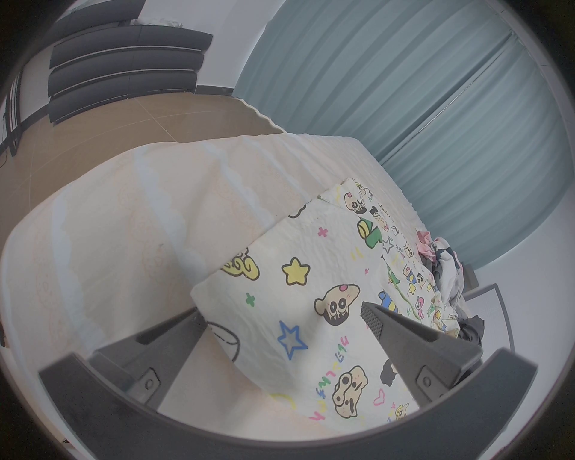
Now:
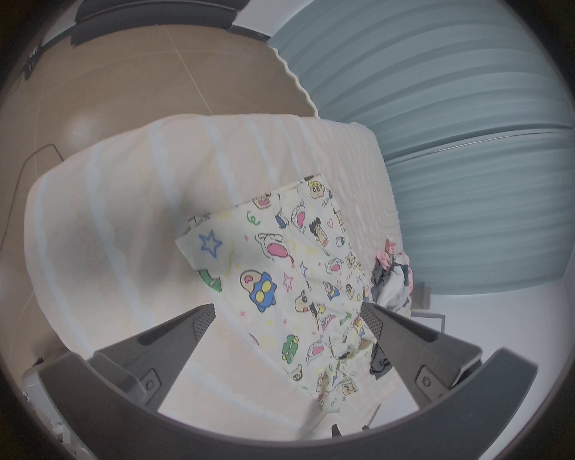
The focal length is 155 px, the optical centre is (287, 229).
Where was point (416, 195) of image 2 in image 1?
[420, 181]
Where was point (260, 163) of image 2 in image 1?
[277, 175]
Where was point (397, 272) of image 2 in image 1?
[446, 258]
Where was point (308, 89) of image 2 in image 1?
[283, 125]
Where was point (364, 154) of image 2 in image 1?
[361, 158]
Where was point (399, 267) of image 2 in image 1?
[445, 252]
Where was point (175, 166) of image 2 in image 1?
[171, 187]
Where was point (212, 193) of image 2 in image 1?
[230, 212]
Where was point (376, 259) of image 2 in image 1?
[420, 254]
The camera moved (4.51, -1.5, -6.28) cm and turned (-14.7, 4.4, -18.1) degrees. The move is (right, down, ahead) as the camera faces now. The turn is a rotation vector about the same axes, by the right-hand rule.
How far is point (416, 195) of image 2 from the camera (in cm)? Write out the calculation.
Same point in image 1: (420, 181)
Lens distortion: too large to triangulate
Depth ≈ 107.8 cm
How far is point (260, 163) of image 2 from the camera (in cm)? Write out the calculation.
Same point in image 1: (277, 175)
Lens distortion: small
Without the rotation = (277, 175) rotated by (14.7, -4.4, 18.1) degrees = (290, 123)
Shift in y = 123 − 163 = -40 px
Pixels from centre = 123 − 229 = -106 px
Depth = (focal length × move down − pixels from centre × move ahead) ÷ shift = (155 × (-1.5) − (-106) × (-6.28)) ÷ (-40) = (-232.5 − 665.68) ÷ (-40) = -898.18 ÷ (-40) = 22.5 cm
